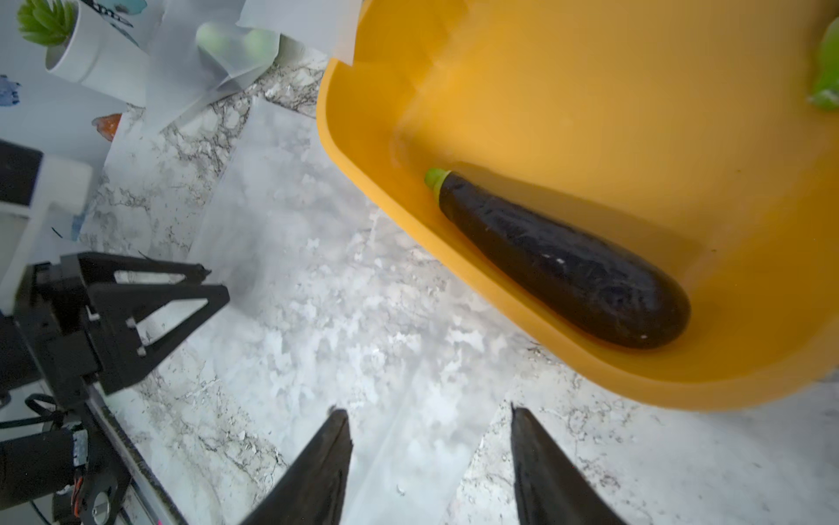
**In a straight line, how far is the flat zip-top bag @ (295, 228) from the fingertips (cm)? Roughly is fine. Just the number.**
23

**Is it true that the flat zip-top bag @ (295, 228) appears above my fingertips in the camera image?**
yes

